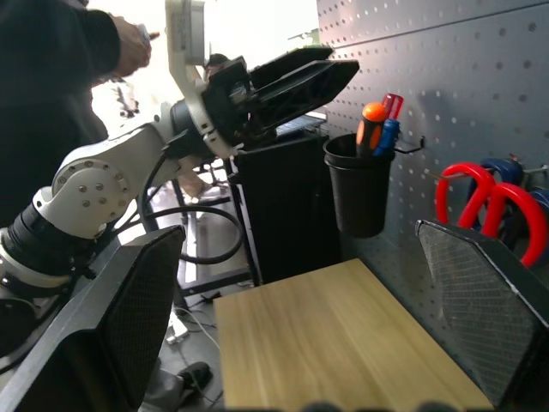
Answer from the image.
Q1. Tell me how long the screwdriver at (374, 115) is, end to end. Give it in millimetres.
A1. I'd say 60 millimetres.

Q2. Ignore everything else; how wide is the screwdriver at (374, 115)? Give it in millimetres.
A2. Probably around 25 millimetres.

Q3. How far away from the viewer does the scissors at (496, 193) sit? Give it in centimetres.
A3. It's about 23.7 centimetres away.

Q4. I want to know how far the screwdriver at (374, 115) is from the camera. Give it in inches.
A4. Its depth is about 13.8 inches.

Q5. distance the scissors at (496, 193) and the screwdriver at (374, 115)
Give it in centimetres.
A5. Straight line: 15.1 centimetres.

